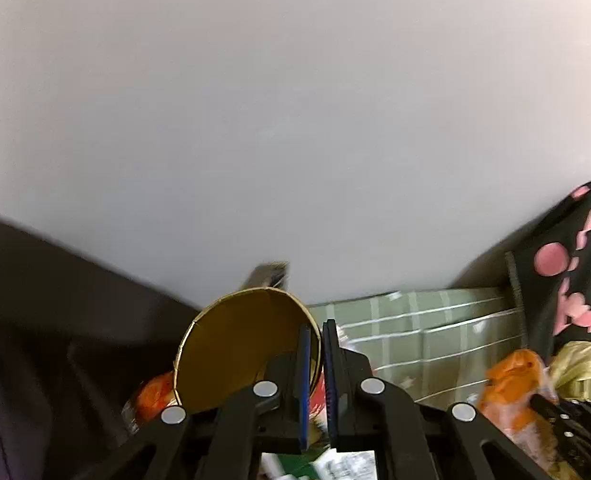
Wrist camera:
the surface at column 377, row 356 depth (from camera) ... 0.28 metres
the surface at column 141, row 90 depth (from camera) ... 0.12 metres
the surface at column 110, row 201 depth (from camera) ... 0.16 metres
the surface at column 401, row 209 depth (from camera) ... 0.22 metres
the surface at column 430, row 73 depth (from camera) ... 0.14 metres
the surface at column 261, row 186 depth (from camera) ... 0.18 metres
